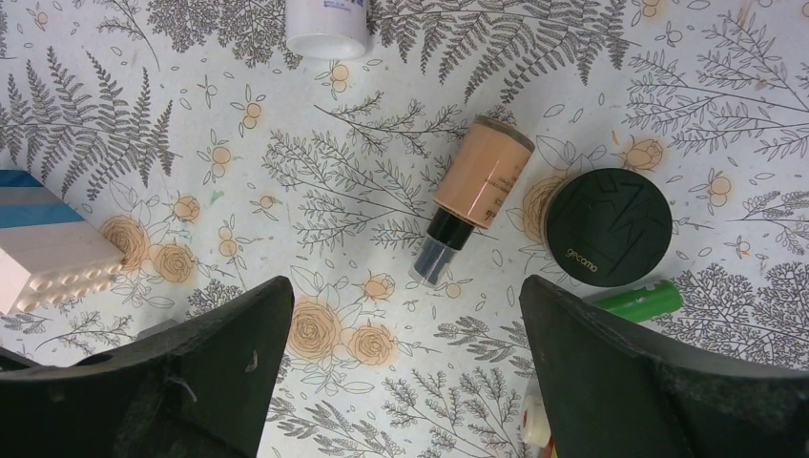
10 centimeters of clearance, enough for the round black compact? -> yep
How far away does the round black compact sit from the point where this was shot? Reply in plain English. -> About 21.2 centimeters.
